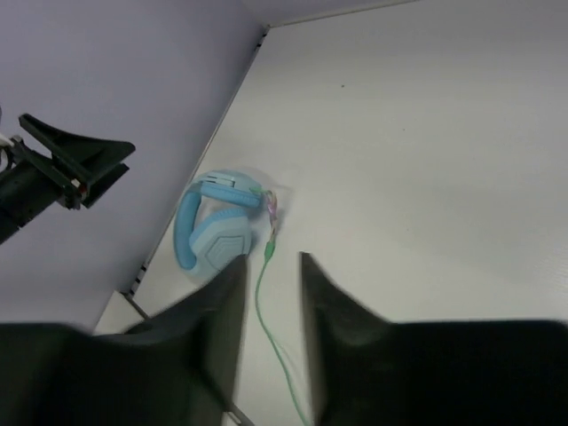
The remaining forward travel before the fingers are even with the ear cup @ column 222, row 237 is 23.7 cm.
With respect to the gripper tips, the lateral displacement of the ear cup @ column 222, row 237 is 9.0 cm left.
